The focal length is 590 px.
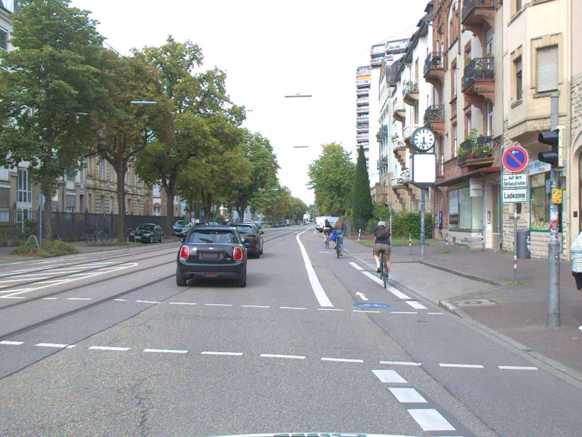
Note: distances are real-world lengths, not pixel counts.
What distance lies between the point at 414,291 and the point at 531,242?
11125 millimetres

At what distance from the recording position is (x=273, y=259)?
2515 centimetres

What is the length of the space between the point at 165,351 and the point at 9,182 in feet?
139

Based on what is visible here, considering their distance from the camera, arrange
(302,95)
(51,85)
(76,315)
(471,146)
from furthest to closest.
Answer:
(302,95), (471,146), (51,85), (76,315)

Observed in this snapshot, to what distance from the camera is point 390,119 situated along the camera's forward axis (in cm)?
6818

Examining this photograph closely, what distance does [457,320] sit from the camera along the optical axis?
382 inches

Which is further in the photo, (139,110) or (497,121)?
(139,110)

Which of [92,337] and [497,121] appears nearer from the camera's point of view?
[92,337]

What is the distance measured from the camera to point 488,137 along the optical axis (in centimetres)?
2899

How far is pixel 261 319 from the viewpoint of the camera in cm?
959

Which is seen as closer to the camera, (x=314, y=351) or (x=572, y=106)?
(x=314, y=351)

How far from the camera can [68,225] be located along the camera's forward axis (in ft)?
136

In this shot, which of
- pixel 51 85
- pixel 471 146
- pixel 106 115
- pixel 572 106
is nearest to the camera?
pixel 572 106

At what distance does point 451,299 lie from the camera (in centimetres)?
1169

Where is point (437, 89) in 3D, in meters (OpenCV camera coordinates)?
(10.48, -8.77, 41.99)

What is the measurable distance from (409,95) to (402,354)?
142 ft

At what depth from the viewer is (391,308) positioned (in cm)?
1112

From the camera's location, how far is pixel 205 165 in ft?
202

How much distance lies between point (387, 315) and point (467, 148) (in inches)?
860

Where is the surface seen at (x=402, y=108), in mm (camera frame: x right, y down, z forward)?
(11086, -10386, 58252)

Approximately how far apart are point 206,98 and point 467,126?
2767 centimetres

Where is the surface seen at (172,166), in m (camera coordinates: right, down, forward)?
(-10.28, -4.30, 50.74)

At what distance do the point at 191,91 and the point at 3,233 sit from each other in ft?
59.0
